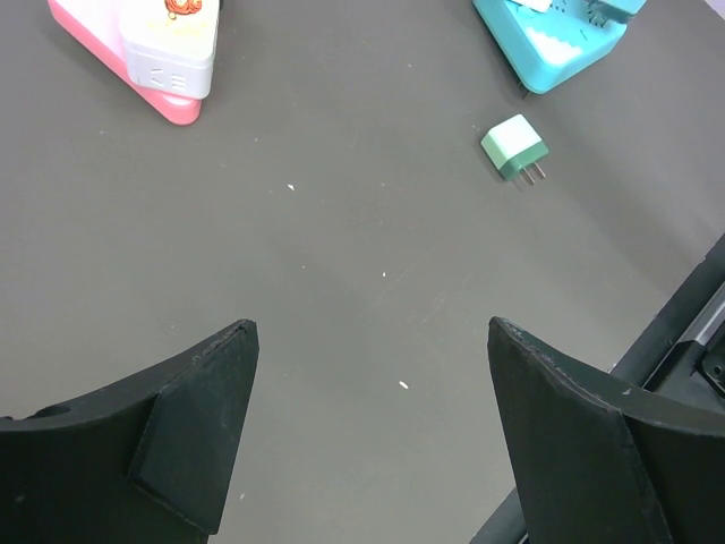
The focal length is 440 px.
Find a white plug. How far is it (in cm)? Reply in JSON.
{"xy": [167, 34], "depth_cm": 28.5}
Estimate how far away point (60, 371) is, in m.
0.311
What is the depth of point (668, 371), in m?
0.391
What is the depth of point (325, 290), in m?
0.356
